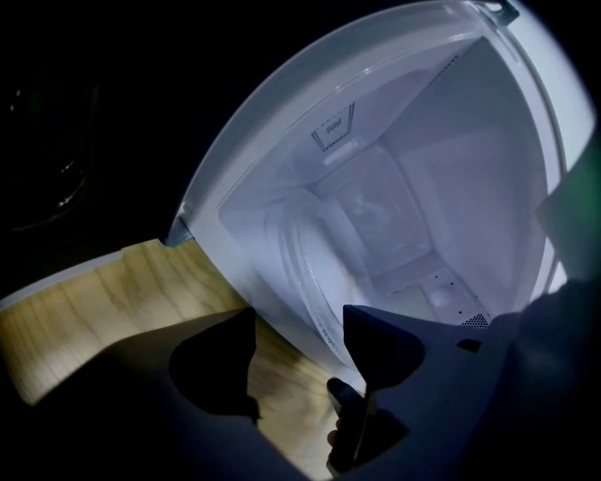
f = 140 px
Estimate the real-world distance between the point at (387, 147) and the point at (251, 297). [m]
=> It comes to 0.344 m.
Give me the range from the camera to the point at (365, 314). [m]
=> 0.066 m, roughly.
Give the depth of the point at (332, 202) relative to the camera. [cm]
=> Approximately 29.9 cm.
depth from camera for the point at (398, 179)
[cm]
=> Approximately 24.0 cm.
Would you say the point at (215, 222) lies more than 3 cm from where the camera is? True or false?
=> true
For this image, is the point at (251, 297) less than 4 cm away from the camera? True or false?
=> false
